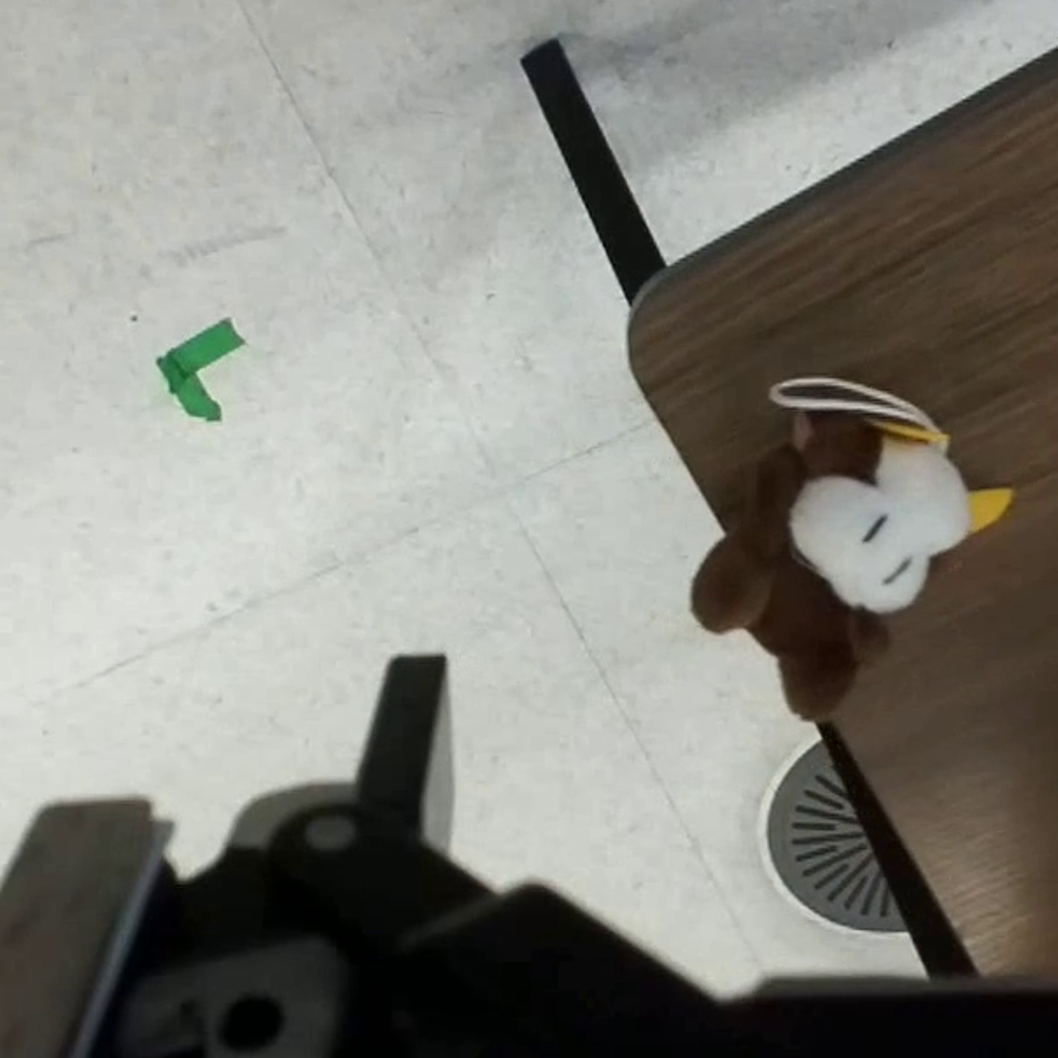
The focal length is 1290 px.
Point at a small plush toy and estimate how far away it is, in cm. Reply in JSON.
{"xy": [862, 508], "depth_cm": 27.2}
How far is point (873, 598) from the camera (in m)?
0.277
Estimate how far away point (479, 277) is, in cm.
98.5
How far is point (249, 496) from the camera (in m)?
1.062
